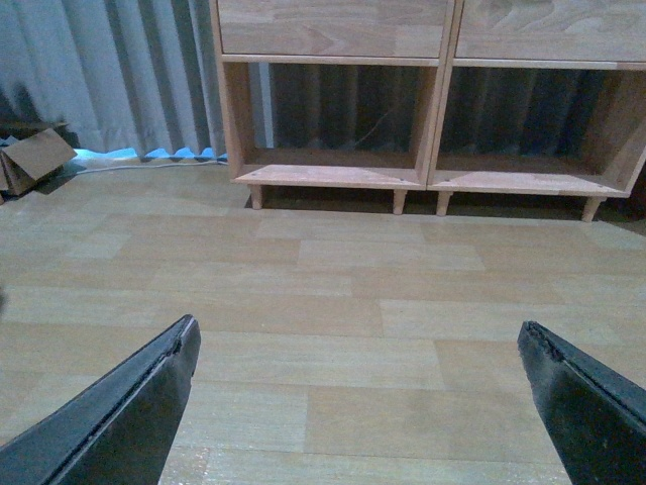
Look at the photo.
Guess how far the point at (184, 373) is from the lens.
3.6 in

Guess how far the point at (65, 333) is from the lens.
32.1 in

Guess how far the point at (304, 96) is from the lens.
57.8 in

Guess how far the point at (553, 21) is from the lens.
37.9 in

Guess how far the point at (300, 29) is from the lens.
39.7 in

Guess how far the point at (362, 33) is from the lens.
39.4 in

